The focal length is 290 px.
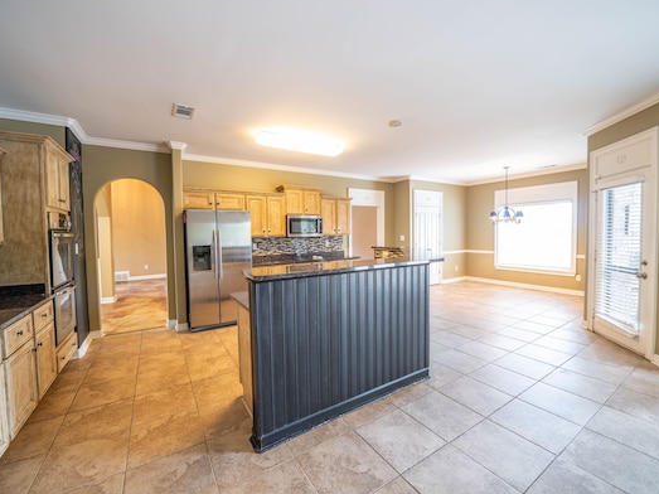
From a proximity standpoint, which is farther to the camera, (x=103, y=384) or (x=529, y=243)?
(x=529, y=243)

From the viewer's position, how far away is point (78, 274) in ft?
11.8

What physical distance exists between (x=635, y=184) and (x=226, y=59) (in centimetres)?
432

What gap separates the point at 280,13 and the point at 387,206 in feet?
18.6

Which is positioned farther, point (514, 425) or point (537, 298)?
point (537, 298)

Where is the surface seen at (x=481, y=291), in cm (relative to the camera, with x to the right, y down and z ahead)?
(346, 100, 651)

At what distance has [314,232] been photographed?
548cm

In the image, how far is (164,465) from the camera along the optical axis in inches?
72.1

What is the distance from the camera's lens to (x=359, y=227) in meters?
8.05

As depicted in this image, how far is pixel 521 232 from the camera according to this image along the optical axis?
683cm

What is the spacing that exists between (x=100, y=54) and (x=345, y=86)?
1.85 meters

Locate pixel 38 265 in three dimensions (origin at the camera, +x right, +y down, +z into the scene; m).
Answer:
(-2.63, 0.16, 2.63)

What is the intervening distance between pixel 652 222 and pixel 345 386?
3518mm

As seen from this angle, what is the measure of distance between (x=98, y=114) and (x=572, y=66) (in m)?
4.51

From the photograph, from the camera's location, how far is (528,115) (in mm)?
3215

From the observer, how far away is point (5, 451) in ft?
6.42

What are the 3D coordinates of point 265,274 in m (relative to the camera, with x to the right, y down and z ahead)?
(-0.44, 0.18, 1.97)

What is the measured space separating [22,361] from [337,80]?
323cm

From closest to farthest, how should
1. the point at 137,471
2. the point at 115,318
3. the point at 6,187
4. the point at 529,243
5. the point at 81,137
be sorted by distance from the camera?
the point at 137,471 → the point at 6,187 → the point at 81,137 → the point at 115,318 → the point at 529,243

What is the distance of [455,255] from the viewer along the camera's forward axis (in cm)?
779

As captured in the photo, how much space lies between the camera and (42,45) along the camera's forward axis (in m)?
1.95

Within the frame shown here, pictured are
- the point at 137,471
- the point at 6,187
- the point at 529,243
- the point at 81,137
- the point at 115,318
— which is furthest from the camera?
the point at 529,243
